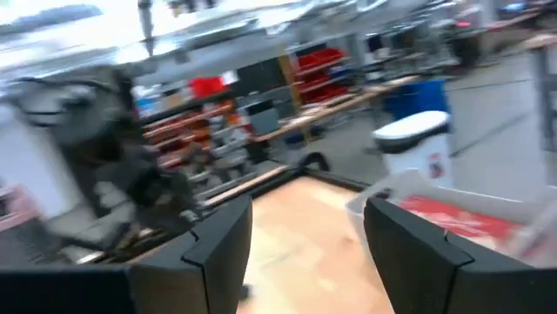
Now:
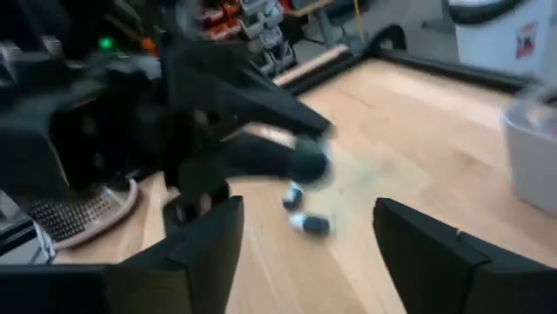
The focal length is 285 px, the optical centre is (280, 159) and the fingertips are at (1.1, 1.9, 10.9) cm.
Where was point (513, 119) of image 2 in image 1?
[352, 207]
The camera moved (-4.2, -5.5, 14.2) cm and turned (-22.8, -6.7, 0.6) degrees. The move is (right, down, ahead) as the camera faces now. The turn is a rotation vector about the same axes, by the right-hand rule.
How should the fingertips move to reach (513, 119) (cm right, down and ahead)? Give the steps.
Match in image 1: (352, 207)
Lens distortion: small
Without the rotation = (352, 207) rotated by (22.8, 6.7, -0.6) degrees = (390, 90)
Parallax in x = 390 - 513 = -123 px
Pixels from centre = 390 - 280 = 110 px
Depth = (focal length * move right - pixels from centre * move ahead) / parallax = (285 * (-4.2) - 110 * 14.2) / (-123) = (-1197 - 1562) / (-123) = -2759 / (-123) = 22.4 cm
Right of the camera ~ 18.6 cm
Down from the camera ~ -3.2 cm
From the fingertips = (right, down, depth) - fingertips = (18.6, -3.2, 22.4) - (1.1, 1.9, 10.9) = (17.5, -5.1, 11.5) cm
If I closed now, would that point be between the fingertips? no
